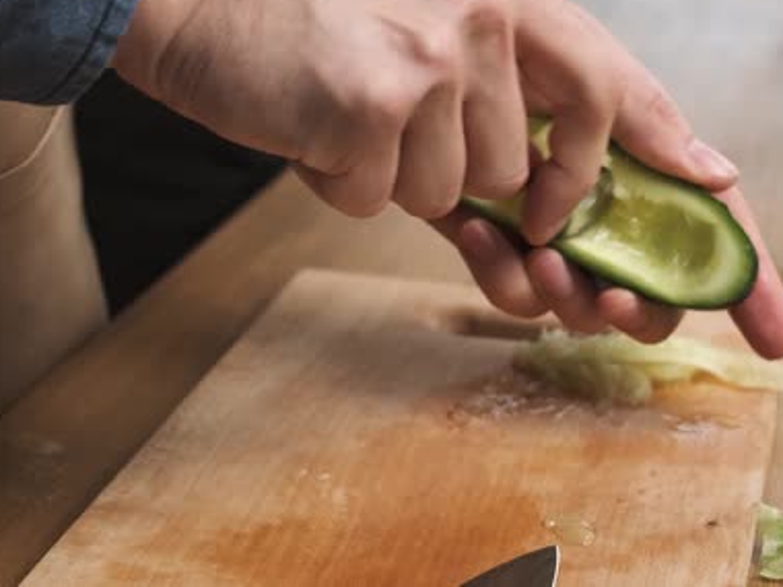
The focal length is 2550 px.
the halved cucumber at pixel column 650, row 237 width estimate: 3.7 cm
